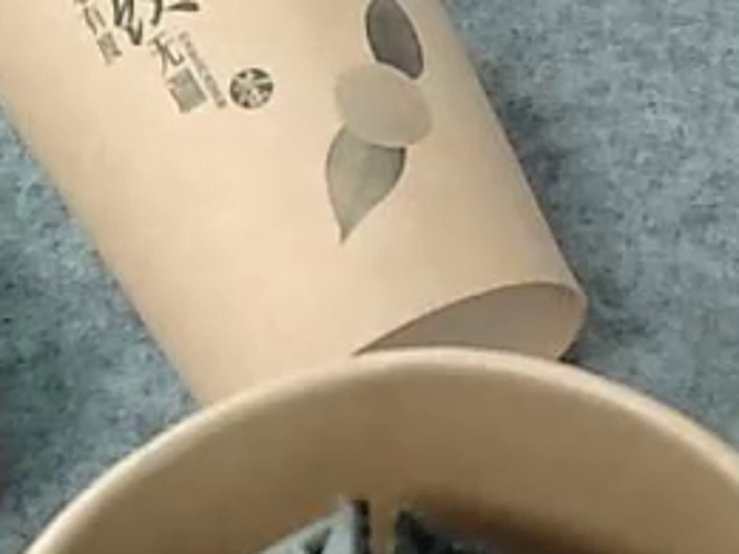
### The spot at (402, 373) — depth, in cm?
11.3 cm

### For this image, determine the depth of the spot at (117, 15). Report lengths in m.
0.176 m

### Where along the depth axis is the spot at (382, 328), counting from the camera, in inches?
6.2 in

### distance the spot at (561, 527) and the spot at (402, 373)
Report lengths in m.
0.027 m

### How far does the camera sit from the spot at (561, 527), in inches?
5.0 in

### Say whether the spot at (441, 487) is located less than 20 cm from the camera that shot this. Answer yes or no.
yes

